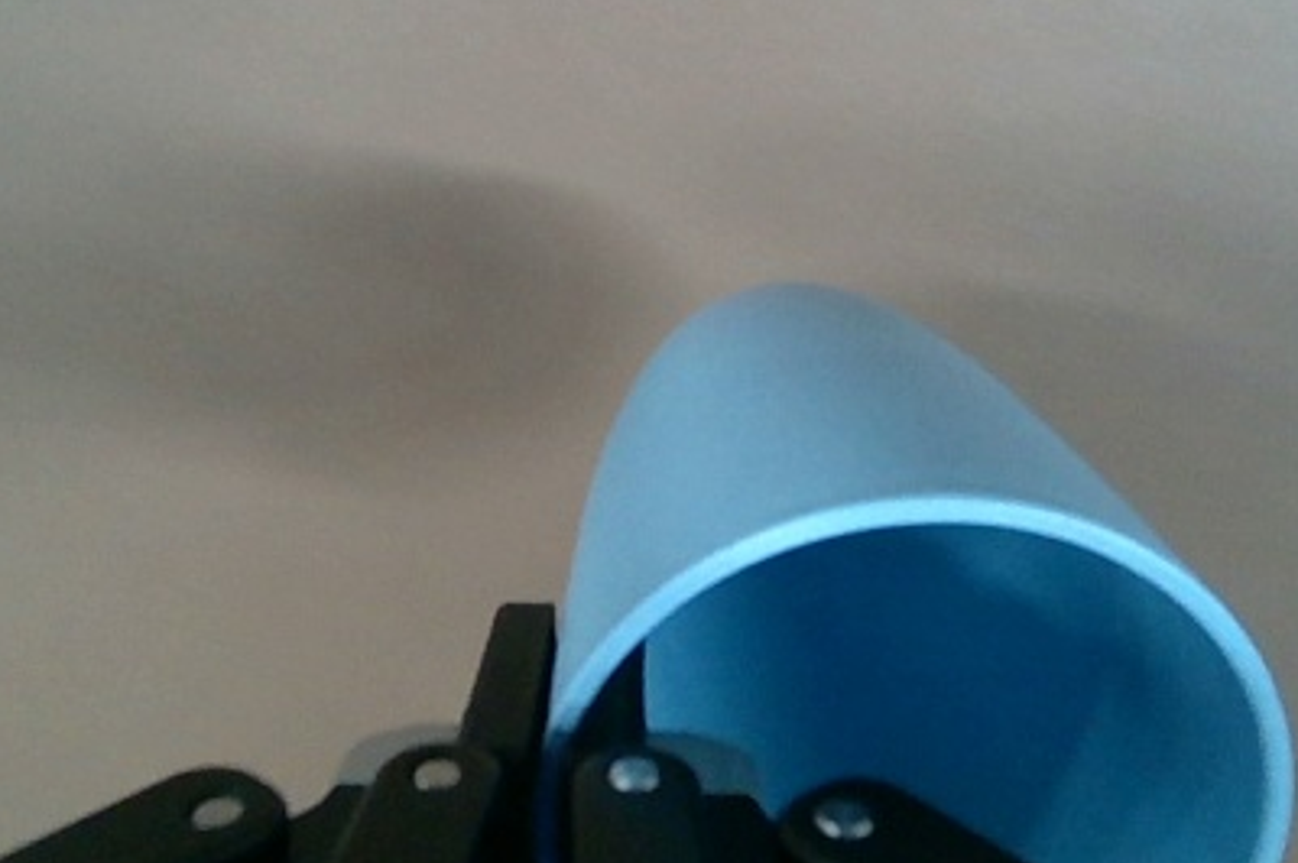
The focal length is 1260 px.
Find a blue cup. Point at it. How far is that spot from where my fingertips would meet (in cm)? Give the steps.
Where the fingertips would meet: pixel (567, 729), depth ≈ 16.4 cm
Blue cup: pixel (864, 566), depth ≈ 21.7 cm
Ahead = object depth − fingertip depth = 21.7 − 16.4 = 5.3 cm
Right of the fingertips ≈ 4.8 cm
Down from the fingertips ≈ -0.8 cm
Total distance = √(ahead² + right² + down²) = √(5.3² + 4.8² + (-0.8)²) = 7.2 cm
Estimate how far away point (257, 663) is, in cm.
34.1
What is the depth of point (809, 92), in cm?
30.4
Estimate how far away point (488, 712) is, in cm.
13.3
